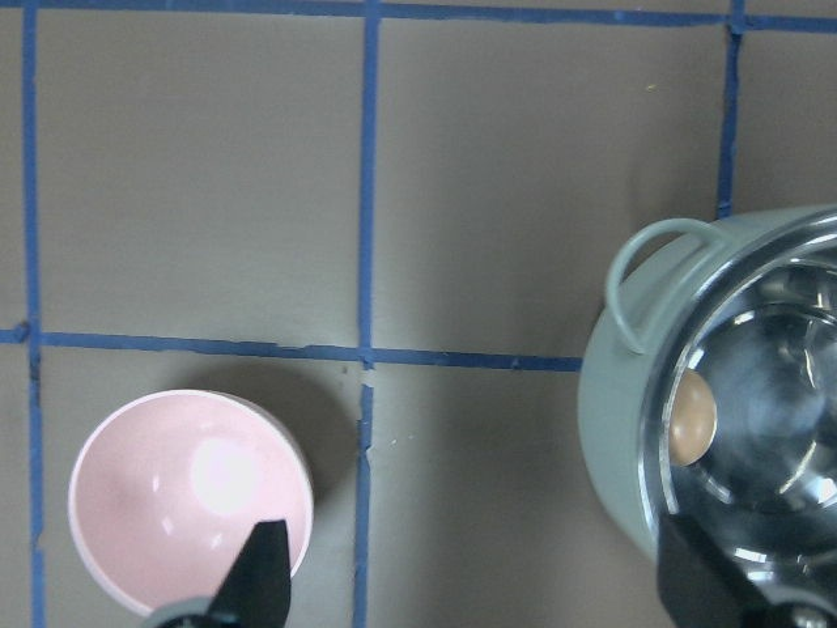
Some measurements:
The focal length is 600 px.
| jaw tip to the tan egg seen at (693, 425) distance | 27.4 cm |
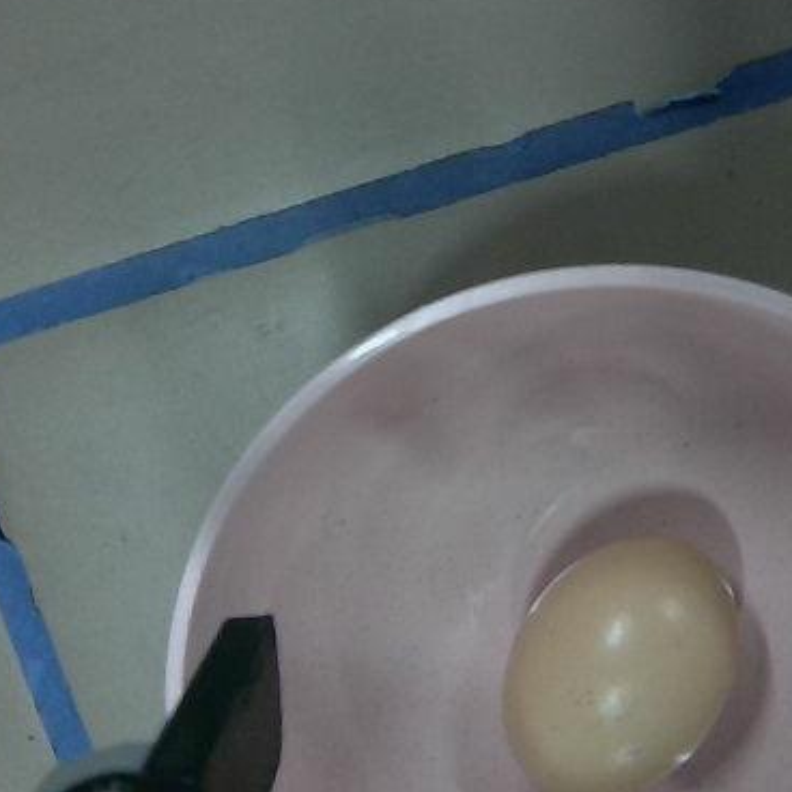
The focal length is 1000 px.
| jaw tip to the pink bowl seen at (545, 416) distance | 6.5 cm |
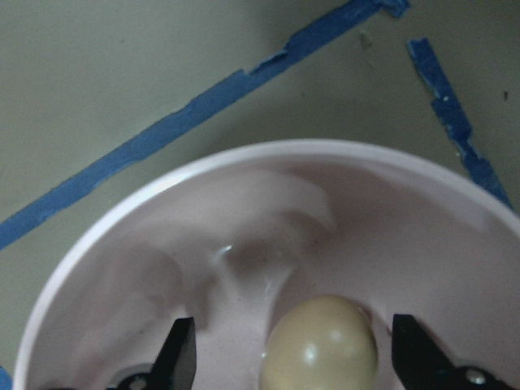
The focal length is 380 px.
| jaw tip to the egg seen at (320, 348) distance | 1.7 cm |
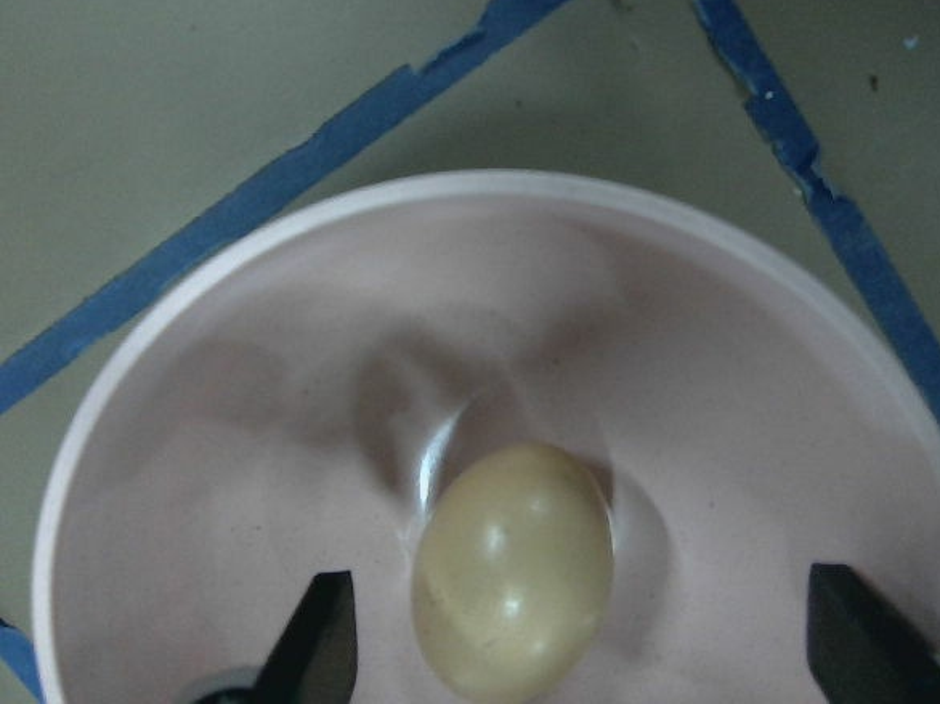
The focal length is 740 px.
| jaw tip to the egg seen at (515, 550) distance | 2.1 cm |
